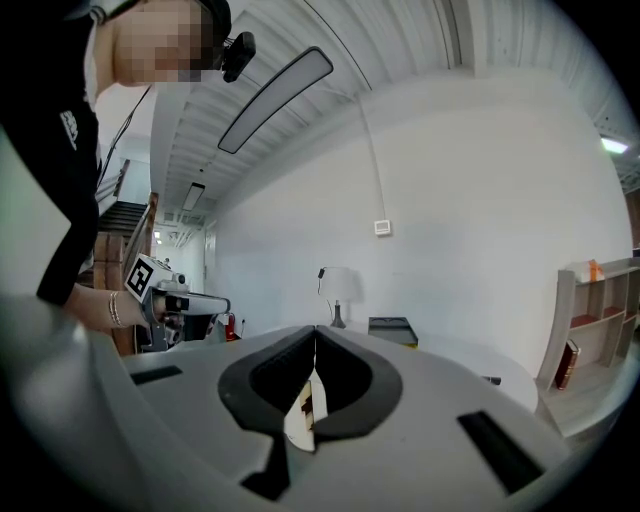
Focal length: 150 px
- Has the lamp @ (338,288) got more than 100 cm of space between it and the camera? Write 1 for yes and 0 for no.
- 0
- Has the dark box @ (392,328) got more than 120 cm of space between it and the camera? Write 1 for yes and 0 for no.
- 0
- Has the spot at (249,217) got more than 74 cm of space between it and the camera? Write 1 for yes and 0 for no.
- 1
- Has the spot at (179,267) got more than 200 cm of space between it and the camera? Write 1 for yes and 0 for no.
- 1
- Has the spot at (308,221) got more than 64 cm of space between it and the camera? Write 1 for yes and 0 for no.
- 1
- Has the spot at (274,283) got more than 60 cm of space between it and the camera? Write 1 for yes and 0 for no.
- 1
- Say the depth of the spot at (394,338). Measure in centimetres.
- 55 cm.
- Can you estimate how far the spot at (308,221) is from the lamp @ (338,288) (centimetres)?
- 64 cm.
